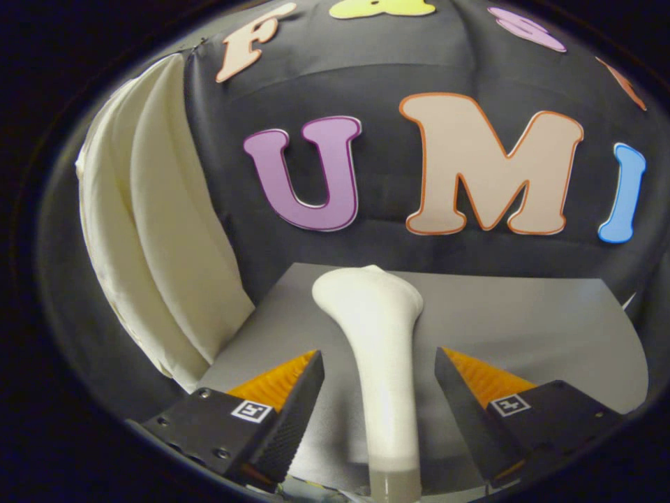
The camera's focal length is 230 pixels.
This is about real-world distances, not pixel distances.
Between the spot at (x=557, y=247) and the spot at (x=523, y=392), the distance is forty-four centimetres.
As the crow flies, the spot at (x=355, y=121) to the spot at (x=296, y=297) is thirty-three centimetres.
The range from the camera to the spot at (x=355, y=121) is thirty-one centimetres.
The estimated depth of the spot at (x=349, y=129) from the camera is thirty-two centimetres.
Comparing the spot at (x=523, y=392) with the spot at (x=571, y=267), the nearer to the camera is the spot at (x=523, y=392).
Between the spot at (x=254, y=216) and the spot at (x=557, y=247), the nearer to the camera turns out to be the spot at (x=557, y=247).
The Euclidean distance from the spot at (x=571, y=267) to the spot at (x=349, y=129) measures fifty-eight centimetres.
